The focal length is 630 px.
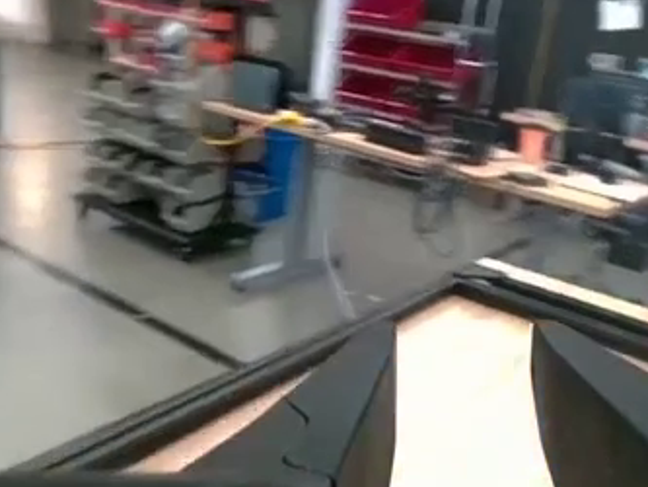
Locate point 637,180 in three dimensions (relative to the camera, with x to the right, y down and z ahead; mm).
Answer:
(1143, -231, 2167)

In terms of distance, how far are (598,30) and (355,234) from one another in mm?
2037

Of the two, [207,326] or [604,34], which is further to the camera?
[604,34]

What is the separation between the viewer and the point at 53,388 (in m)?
2.060

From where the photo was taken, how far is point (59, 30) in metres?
5.346

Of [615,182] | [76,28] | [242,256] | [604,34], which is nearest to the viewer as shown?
[615,182]

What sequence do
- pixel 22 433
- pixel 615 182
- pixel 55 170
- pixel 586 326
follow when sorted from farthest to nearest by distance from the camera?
1. pixel 55 170
2. pixel 615 182
3. pixel 22 433
4. pixel 586 326

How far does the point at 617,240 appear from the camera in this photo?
6.801 ft

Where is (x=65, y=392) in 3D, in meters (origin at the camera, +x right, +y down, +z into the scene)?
(-0.780, 0.455, 2.042)

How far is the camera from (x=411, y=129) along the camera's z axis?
237.6 cm

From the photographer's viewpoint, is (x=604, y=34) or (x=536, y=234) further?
(x=604, y=34)

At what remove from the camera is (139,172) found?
128.93 inches

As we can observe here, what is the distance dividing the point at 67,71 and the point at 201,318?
10.984 feet

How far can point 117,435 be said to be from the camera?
43.0 centimetres

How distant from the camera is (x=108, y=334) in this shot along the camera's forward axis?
2.420 metres

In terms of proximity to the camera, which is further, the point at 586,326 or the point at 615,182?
the point at 615,182

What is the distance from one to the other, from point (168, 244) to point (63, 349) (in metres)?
1.160

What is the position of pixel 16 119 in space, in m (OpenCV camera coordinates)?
(-2.223, -0.906, 4.935)

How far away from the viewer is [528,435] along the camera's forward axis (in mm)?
500

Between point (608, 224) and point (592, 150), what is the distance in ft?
1.711

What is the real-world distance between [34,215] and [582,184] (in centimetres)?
285.3

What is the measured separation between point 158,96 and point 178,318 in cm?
111.7

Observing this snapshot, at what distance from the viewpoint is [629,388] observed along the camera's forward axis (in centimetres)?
7.2
